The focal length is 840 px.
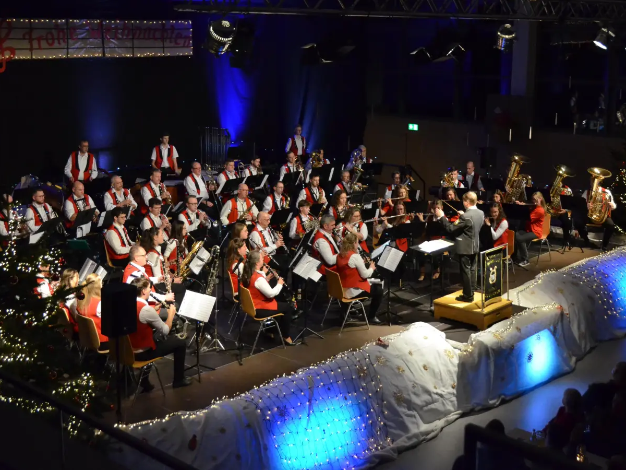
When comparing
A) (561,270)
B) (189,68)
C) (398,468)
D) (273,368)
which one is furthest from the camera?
(189,68)

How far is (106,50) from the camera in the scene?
49.2 ft

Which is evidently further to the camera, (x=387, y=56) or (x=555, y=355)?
(x=387, y=56)

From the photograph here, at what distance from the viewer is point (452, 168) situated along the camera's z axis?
14.8 metres

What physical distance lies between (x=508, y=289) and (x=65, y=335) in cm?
539

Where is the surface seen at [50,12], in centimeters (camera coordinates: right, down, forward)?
(-439, -371, 1404)

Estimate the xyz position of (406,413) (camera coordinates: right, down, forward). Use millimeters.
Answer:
(825, 1570, 7405)

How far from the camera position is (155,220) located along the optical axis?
1067cm

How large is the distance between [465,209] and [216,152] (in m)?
7.57

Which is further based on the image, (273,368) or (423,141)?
(423,141)

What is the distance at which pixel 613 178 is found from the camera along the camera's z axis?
1464 cm

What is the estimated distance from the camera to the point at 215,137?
17.0 meters

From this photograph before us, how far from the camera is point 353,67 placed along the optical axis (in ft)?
64.3

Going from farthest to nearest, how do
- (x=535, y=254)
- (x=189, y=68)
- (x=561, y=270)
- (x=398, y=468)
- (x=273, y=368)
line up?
1. (x=189, y=68)
2. (x=535, y=254)
3. (x=561, y=270)
4. (x=273, y=368)
5. (x=398, y=468)

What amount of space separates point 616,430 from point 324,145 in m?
13.7

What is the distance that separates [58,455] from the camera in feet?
15.4

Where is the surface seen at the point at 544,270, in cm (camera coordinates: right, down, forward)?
(331, 51, 1199)

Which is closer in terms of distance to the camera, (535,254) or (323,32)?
(535,254)

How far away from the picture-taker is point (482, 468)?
3067mm

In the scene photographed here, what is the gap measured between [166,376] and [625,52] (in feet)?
37.2

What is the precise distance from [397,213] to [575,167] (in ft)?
19.0

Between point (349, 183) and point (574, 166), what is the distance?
471 centimetres

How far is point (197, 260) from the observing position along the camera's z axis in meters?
8.97
